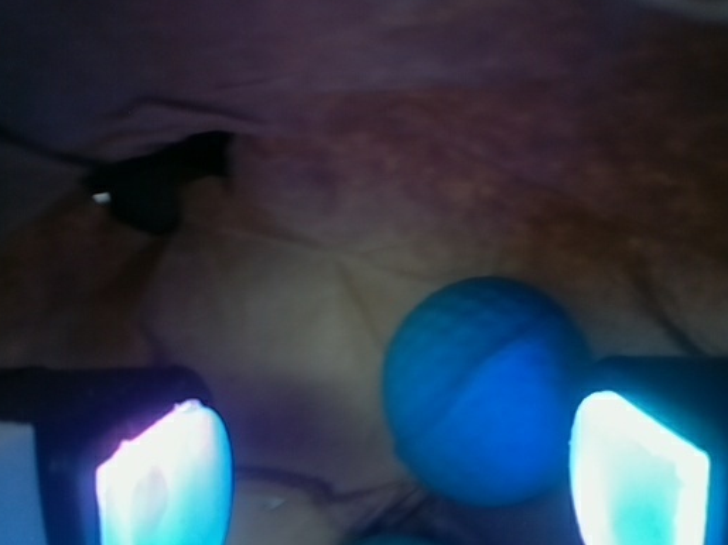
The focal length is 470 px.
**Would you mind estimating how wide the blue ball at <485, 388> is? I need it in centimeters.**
~3.3 centimeters

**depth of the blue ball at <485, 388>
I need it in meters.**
~0.074 meters

